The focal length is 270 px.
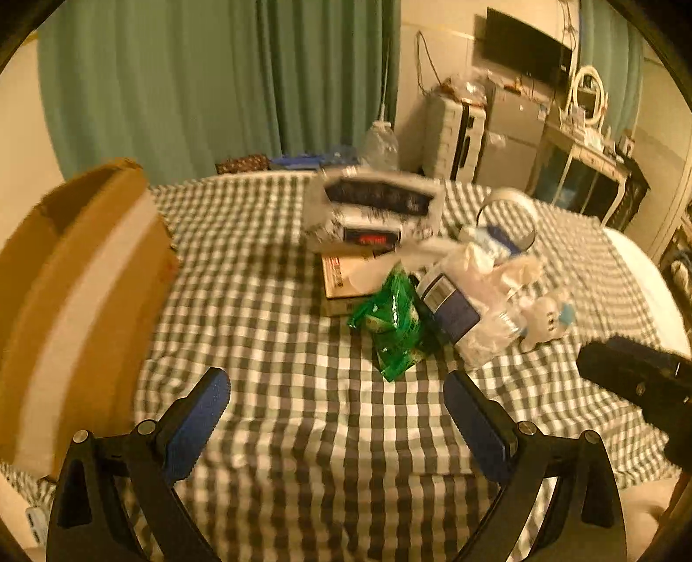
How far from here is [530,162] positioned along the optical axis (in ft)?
4.184

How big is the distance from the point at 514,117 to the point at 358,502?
1.750 metres

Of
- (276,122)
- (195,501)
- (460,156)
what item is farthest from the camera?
(276,122)

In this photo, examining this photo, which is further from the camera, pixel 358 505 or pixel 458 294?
pixel 458 294

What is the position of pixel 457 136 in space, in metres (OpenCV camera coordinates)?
(0.627, -0.814, 1.265)

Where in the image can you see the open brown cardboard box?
[79,280]

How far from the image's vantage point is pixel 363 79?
1432mm

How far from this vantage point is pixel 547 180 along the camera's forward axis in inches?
56.86

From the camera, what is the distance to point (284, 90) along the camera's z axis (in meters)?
1.484

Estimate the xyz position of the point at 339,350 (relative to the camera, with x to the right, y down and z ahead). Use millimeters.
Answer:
(-5, 59, 222)

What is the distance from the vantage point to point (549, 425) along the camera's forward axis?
158mm

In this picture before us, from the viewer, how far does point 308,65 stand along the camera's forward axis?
1367 millimetres

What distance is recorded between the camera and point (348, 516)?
13.1 cm

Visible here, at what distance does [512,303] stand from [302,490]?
0.240 meters

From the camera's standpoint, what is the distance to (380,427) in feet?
0.585

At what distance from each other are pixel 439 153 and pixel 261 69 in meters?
1.289

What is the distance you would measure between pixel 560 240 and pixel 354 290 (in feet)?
1.209

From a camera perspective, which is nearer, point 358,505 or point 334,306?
point 358,505
